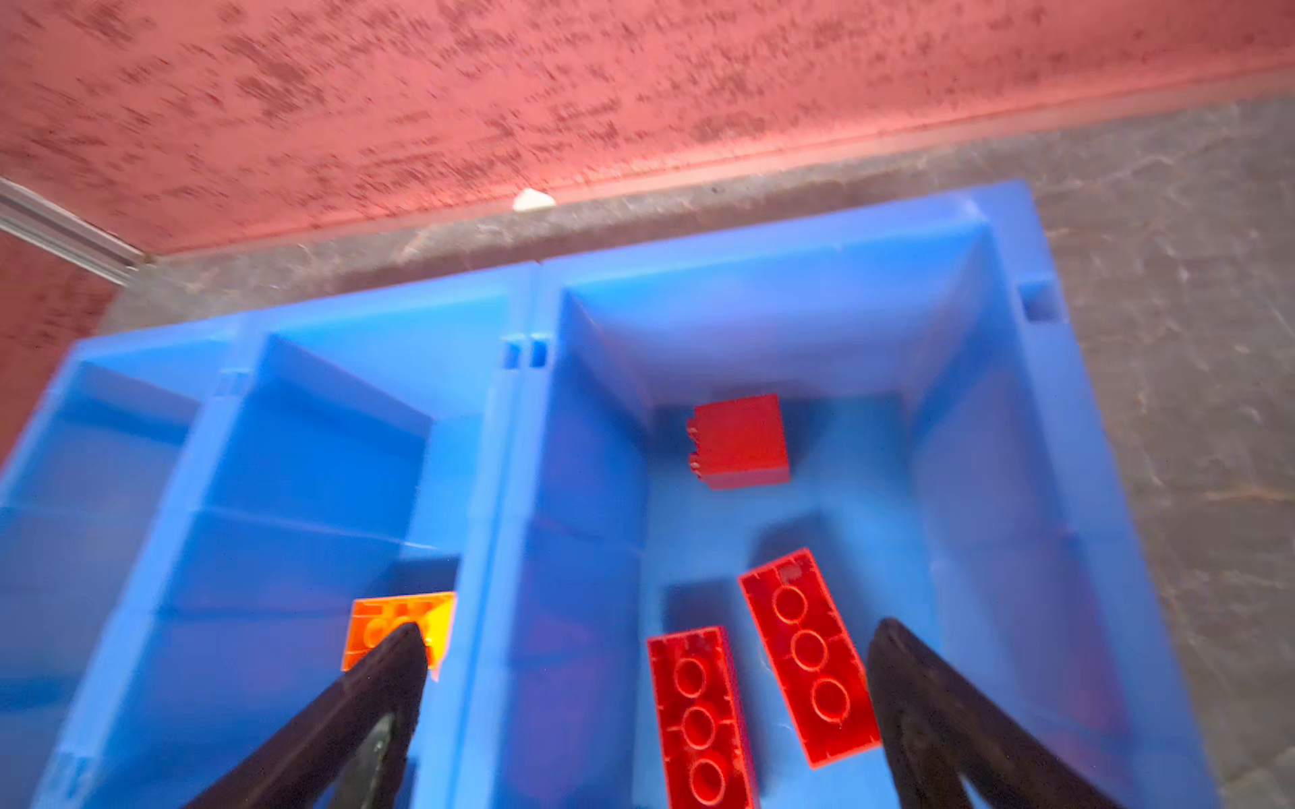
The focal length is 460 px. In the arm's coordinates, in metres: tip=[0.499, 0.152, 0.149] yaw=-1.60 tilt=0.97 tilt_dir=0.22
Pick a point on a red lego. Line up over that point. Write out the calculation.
Red lego: pixel (811, 652)
Spot straight below the gripper: (720, 642)
Gap right in the image: about 0.034 m
Gap up in the image: about -0.003 m
Image right, in the arm's axes = (cos(yaw), sin(yaw)) = (cos(-1.60), sin(-1.60)) = (-0.029, -1.000)
Image up, in the arm's axes = (-sin(yaw), cos(yaw)) = (1.000, -0.029)
Move = gap right * image right + gap up * image up = 0.034 * (-0.029, -1.000) + (-0.003) * (1.000, -0.029) = (-0.004, -0.034) m
New position = tip + move = (0.499, 0.152) + (-0.004, -0.034) = (0.495, 0.118) m
Length of the move = sqrt((-0.004)^2 + (-0.034)^2) = 0.034 m
Lined up before the move (within 0.02 m)? 0.034 >= 0.02, so no
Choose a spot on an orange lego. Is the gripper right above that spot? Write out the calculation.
Orange lego: pixel (429, 611)
Spot straight below the gripper: (720, 642)
Gap right in the image: about -0.142 m
Gap up in the image: about 0.013 m
Image right, in the arm's axes = (cos(yaw), sin(yaw)) = (cos(-1.60), sin(-1.60)) = (-0.029, -1.000)
Image up, in the arm's axes = (-sin(yaw), cos(yaw)) = (1.000, -0.029)
Move = gap right * image right + gap up * image up = -0.142 * (-0.029, -1.000) + 0.013 * (1.000, -0.029) = (0.017, 0.142) m
New position = tip + move = (0.499, 0.152) + (0.017, 0.142) = (0.516, 0.294) m
Length of the move = sqrt(0.017^2 + 0.142^2) = 0.143 m
Lined up (within 0.02 m)? 0.143 >= 0.02, so no
